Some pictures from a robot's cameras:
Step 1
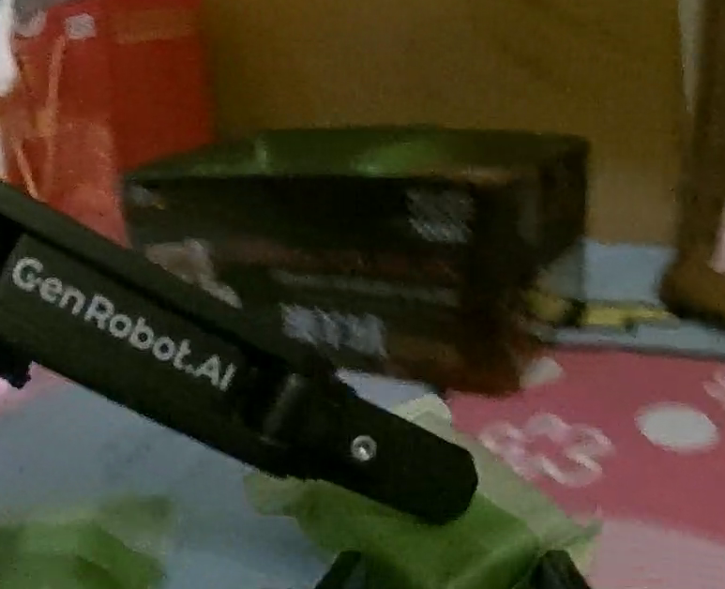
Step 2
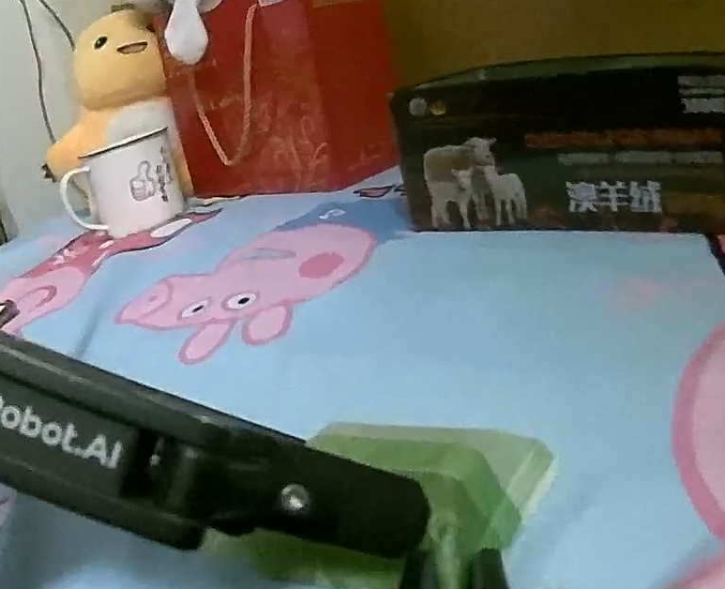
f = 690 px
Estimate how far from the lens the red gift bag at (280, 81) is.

around 22.2 inches

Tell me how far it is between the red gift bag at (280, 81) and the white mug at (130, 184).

around 6.5 inches

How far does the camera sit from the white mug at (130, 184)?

around 23.9 inches

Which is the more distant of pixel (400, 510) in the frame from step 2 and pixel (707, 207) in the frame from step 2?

pixel (707, 207) in the frame from step 2

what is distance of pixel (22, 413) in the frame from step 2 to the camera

around 4.1 inches

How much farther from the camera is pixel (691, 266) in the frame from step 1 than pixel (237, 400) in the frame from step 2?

3.4 inches

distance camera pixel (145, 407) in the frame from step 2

around 4.2 inches

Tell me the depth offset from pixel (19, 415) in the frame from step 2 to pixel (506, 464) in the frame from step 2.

around 1.9 inches

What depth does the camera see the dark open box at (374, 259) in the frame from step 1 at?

around 10.6 inches

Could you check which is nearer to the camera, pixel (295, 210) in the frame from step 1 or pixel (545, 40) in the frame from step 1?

pixel (295, 210) in the frame from step 1

